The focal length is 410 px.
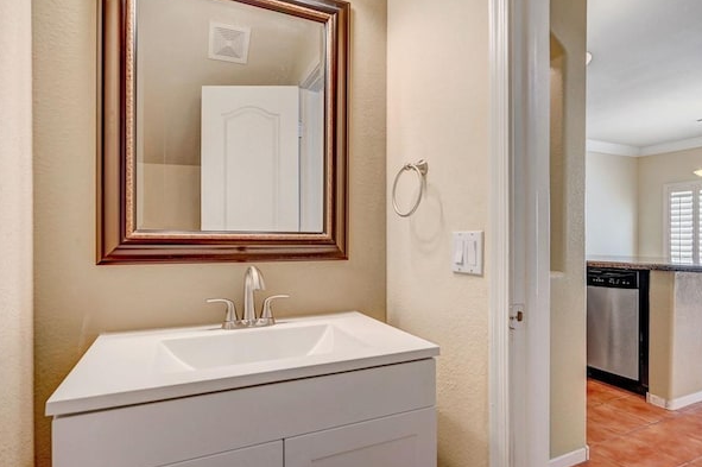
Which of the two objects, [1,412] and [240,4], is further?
[240,4]

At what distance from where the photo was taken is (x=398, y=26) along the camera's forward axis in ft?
4.97

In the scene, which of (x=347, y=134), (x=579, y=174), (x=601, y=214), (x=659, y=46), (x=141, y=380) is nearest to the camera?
(x=141, y=380)

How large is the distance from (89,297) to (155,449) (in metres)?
0.60

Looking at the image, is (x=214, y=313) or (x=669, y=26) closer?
(x=214, y=313)

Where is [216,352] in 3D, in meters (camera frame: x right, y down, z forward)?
(-0.39, 0.34, 1.17)

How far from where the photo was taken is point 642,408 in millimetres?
2555

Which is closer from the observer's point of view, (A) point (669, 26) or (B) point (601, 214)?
(A) point (669, 26)

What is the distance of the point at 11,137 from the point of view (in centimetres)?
93

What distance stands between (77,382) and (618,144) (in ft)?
23.1

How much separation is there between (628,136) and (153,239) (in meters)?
6.26

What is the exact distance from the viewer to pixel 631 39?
2777 millimetres

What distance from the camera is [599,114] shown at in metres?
4.53

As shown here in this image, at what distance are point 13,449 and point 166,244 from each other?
594mm

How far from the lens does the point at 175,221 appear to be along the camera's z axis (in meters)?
1.26

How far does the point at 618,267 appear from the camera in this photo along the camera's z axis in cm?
277

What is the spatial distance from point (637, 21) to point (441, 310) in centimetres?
254

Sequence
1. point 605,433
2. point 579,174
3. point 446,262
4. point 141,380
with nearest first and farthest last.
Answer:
point 141,380 → point 446,262 → point 579,174 → point 605,433

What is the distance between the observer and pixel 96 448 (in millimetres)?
730

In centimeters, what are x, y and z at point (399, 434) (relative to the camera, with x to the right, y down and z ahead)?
(12, 48, 97)

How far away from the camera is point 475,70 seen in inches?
44.1

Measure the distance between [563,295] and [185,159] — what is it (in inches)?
65.7

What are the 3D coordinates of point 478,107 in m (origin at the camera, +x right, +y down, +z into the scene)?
(0.35, -0.34, 1.11)
